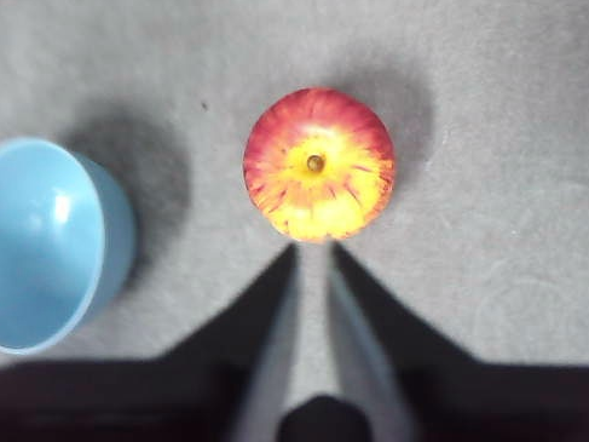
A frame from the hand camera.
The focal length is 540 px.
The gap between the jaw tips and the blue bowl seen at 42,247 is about 31.1 cm.
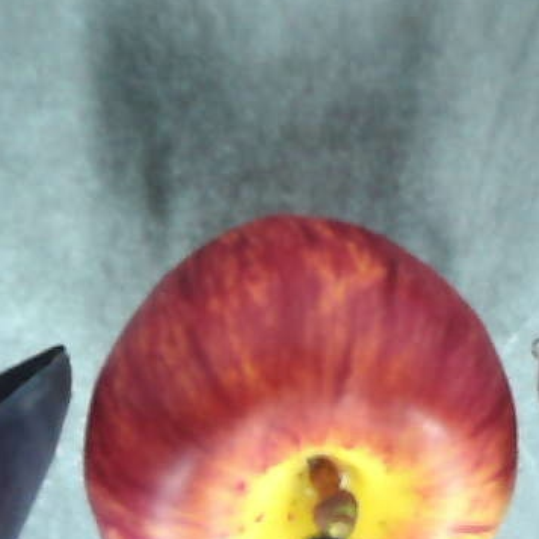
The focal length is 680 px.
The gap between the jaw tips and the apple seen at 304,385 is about 4.0 cm.
